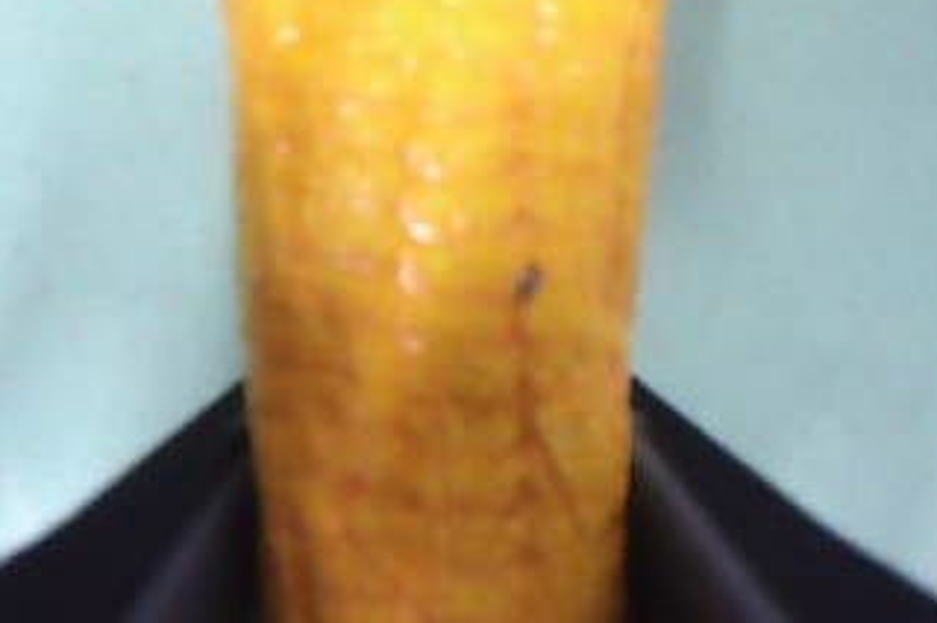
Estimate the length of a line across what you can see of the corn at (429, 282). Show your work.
True size ≈ 3.0 cm
Opposite edges: (245, 282), (632, 282)
Apparent size = 632 − 245 = 387 px
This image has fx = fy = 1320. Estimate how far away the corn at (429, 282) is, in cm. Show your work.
Distance = focal length × true size / apparent size = 1320 × 3.0 / 387 = 10.2 cm
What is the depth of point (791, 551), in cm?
9.4
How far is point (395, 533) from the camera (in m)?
0.096
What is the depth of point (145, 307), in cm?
14.8
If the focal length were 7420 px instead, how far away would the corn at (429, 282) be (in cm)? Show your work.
Distance = focal length × true size / apparent size = 7420 × 3.0 / 387 = 57.5 cm
